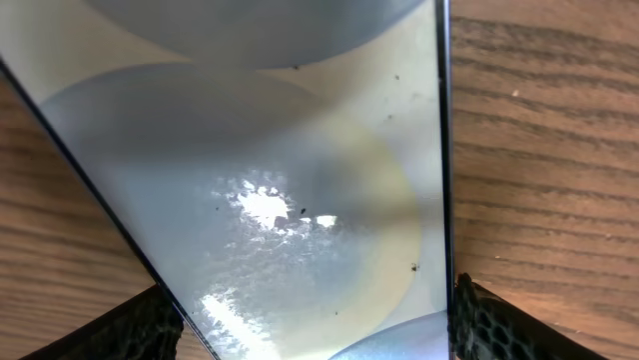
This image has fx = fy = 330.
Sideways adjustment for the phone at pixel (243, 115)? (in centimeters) Around 1.5 cm left.
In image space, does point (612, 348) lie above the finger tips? No.
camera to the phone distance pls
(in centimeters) Depth: 6.8 cm.
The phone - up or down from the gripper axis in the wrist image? Up, toward the phone.
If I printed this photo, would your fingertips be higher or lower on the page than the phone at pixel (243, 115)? The fingertips are lower in the photo.
